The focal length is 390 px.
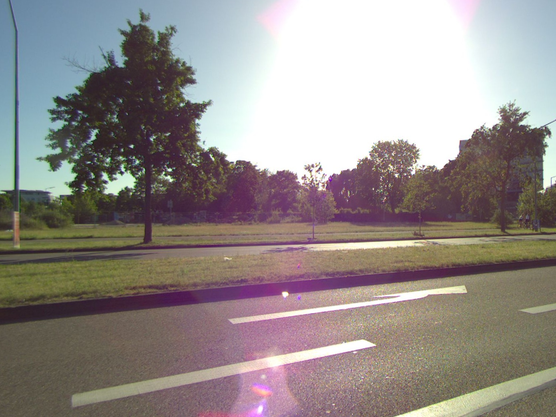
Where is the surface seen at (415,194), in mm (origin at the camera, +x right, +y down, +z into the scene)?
(10578, -1021, 29357)

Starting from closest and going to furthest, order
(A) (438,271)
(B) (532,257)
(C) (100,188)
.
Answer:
(A) (438,271)
(B) (532,257)
(C) (100,188)

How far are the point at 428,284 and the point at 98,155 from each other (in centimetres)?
1952

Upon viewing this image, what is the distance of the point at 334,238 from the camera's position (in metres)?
24.4

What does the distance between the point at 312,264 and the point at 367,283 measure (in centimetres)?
138

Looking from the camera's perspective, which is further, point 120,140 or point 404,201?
point 404,201

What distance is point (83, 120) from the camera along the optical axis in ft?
69.5

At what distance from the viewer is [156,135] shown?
75.1 ft

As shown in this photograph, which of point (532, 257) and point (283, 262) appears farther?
point (532, 257)

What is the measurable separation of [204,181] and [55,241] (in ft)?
26.6

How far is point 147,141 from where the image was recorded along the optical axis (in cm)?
2159

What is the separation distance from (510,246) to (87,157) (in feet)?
63.9

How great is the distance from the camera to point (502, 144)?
33768 mm

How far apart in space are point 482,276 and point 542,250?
16.7 feet

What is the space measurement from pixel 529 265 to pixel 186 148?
1628 cm

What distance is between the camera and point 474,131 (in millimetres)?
31689

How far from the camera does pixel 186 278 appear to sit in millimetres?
7118

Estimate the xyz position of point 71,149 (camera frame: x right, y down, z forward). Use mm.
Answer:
(-10245, -2805, 20882)

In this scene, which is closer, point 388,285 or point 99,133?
point 388,285

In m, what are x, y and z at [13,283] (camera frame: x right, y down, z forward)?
(-4.27, 1.17, 6.89)

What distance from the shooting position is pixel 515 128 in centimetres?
3327

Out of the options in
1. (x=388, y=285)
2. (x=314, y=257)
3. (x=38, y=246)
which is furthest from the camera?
(x=38, y=246)

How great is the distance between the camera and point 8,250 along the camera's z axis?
17.6m
